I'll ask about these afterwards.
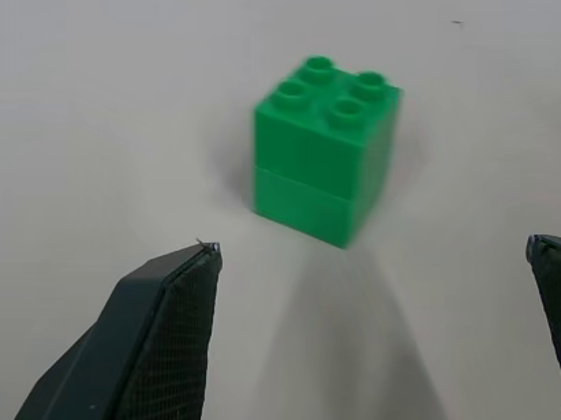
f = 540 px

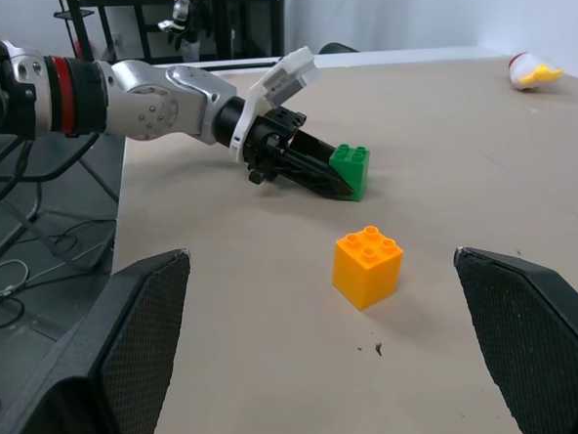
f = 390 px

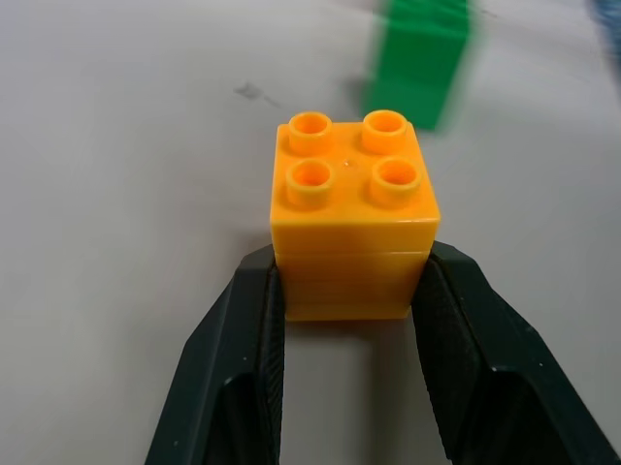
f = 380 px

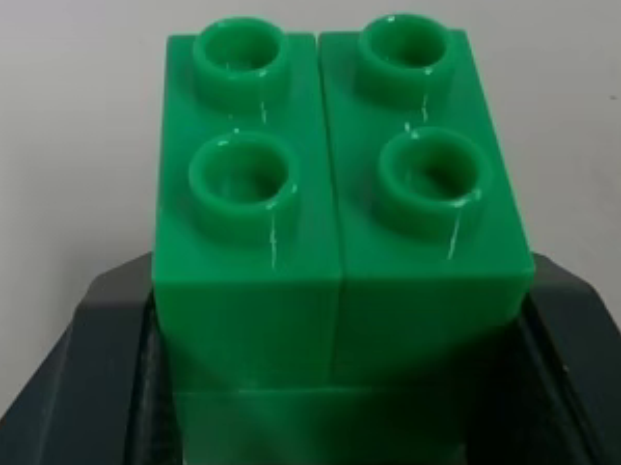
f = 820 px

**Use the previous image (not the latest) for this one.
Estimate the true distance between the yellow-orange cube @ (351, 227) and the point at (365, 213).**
About 0.004m.

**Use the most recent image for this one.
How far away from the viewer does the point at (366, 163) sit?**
0.079m, roughly.

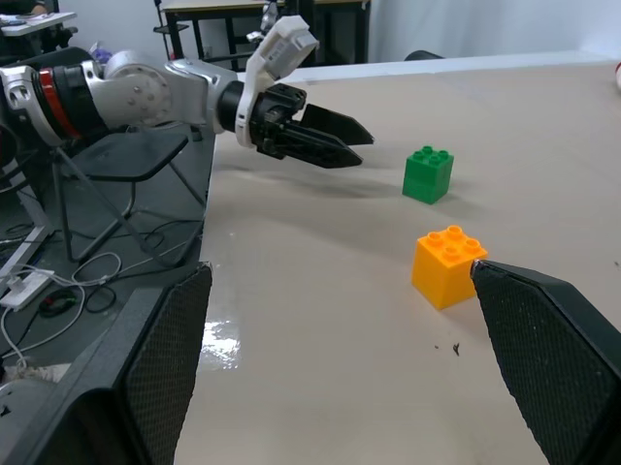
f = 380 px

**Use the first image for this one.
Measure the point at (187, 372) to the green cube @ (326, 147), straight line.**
Looks like 0.075m.

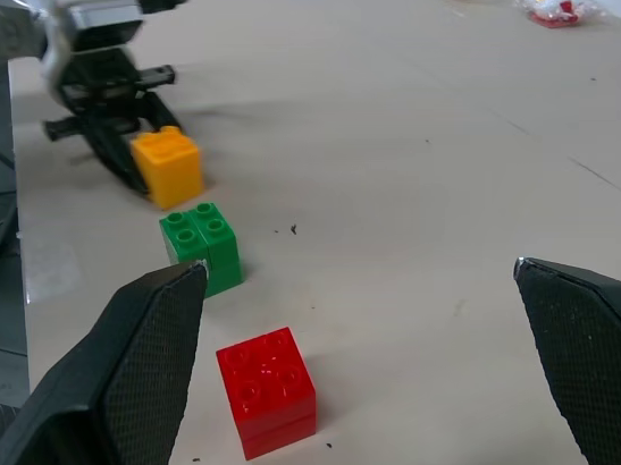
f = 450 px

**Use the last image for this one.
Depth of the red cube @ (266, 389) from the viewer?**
Roughly 0.162m.

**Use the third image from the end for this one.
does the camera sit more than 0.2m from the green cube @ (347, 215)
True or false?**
false

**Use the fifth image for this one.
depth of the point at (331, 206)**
That's 0.343m.

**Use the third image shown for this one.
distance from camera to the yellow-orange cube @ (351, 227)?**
I'd say 0.074m.

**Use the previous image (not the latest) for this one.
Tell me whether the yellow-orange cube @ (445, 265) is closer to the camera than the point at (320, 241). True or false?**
true

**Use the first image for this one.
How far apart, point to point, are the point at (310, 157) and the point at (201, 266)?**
Just about 0.060m.

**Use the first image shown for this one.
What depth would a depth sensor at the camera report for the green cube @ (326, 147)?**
Looks like 0.138m.

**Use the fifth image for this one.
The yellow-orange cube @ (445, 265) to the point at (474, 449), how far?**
0.092m or so.

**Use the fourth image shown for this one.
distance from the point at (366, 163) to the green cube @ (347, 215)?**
roughly 0.007m

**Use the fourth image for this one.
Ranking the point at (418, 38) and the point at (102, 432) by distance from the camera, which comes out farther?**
My answer is the point at (418, 38).

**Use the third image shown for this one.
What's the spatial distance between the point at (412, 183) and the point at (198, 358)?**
My estimate is 0.051m.

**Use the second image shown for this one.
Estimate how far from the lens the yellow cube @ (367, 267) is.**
It's 0.225m away.

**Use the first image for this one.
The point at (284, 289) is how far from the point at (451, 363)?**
~0.048m

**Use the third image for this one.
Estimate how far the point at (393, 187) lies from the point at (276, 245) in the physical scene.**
0.026m

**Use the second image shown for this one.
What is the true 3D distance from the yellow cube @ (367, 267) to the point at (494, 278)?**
Around 0.143m, point to point.

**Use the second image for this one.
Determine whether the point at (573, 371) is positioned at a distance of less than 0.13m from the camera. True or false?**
true

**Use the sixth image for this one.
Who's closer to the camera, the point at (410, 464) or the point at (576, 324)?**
The point at (576, 324).

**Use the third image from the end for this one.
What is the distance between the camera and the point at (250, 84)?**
Around 0.080m.

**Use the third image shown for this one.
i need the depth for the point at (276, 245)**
Approximately 0.079m.

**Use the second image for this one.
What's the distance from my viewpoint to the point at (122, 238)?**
That's 0.307m.

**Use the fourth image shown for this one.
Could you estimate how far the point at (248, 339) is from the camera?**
The depth is 0.076m.

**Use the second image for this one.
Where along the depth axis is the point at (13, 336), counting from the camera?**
1.131m, roughly.

